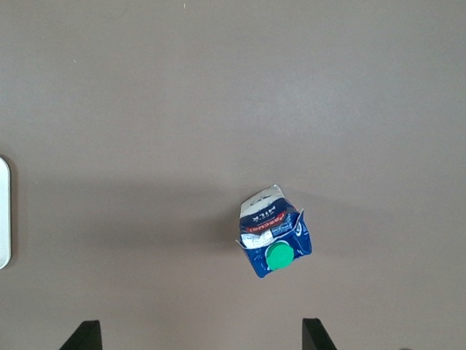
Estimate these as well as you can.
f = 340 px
how much further forward from the jaw tips to the green cap
Roughly is fine. Say it as you would aloud.
two hundred thirty-one millimetres
how far sideways is the green cap from the tool tip
Roughly is fine. Say it as you would aloud.
seventy-seven millimetres right
